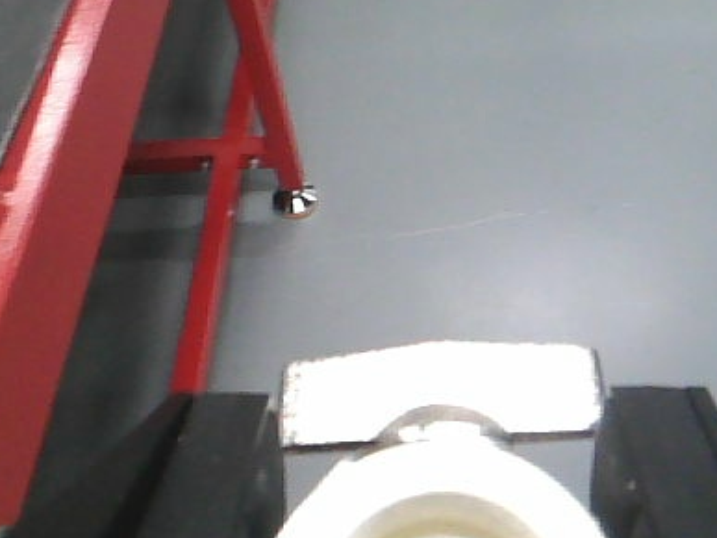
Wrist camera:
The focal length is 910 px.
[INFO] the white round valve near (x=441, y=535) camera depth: 18cm
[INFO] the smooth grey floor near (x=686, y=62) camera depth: 161cm
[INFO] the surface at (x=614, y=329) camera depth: 133cm
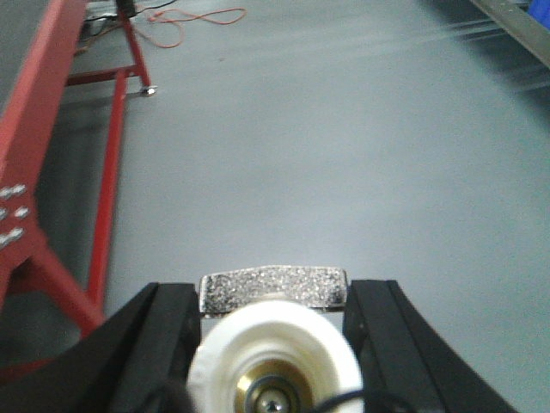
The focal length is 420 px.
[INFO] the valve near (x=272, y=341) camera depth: 18cm
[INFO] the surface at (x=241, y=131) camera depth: 176cm
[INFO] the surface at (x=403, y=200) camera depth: 148cm
